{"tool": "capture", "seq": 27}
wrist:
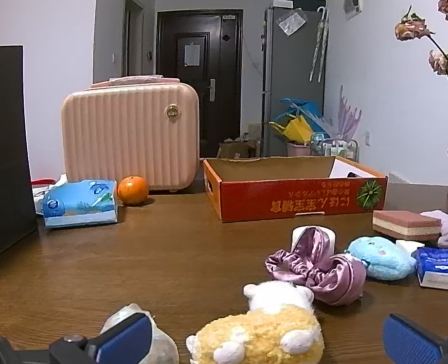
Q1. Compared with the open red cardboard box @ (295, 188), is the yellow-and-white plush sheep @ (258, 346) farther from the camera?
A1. no

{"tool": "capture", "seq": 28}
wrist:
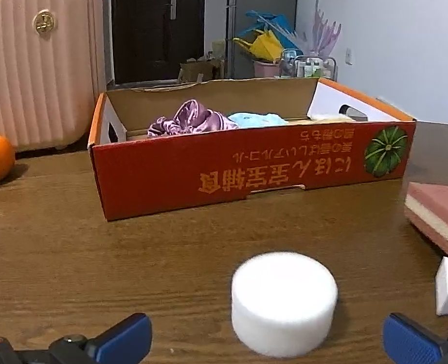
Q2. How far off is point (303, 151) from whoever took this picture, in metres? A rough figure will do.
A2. 0.33 meters

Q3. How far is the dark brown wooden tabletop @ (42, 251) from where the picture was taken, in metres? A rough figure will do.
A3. 0.27 meters

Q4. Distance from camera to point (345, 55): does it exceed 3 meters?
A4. no

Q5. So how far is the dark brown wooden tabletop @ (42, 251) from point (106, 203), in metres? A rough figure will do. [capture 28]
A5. 0.07 meters

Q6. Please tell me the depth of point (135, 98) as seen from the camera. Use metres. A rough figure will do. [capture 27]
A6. 0.74 meters

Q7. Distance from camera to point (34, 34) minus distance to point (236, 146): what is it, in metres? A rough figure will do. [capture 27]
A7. -1.88 meters

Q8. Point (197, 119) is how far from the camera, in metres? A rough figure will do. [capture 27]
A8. 0.78 meters

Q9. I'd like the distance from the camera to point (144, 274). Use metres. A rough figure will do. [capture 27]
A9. 0.44 meters

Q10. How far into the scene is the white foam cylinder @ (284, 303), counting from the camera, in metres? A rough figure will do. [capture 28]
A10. 0.18 meters

